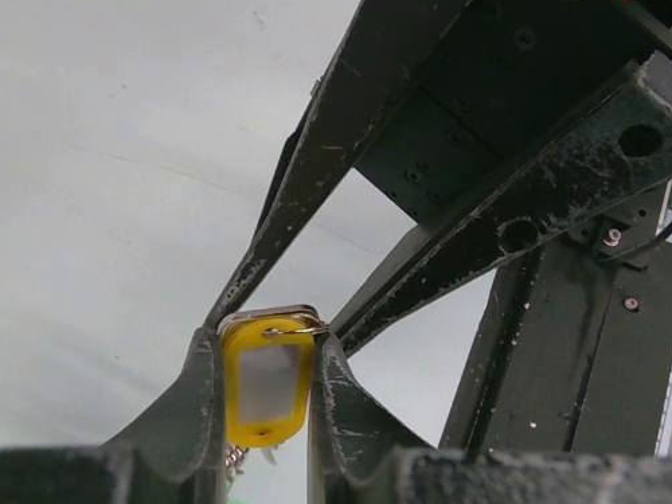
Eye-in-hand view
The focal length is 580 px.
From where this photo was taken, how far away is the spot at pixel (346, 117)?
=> 5.5 inches
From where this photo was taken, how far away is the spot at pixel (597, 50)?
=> 5.0 inches
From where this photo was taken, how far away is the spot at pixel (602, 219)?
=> 19.2 inches
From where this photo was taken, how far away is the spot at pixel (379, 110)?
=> 5.4 inches
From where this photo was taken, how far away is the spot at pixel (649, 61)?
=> 4.7 inches
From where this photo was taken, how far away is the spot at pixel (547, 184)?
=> 5.3 inches
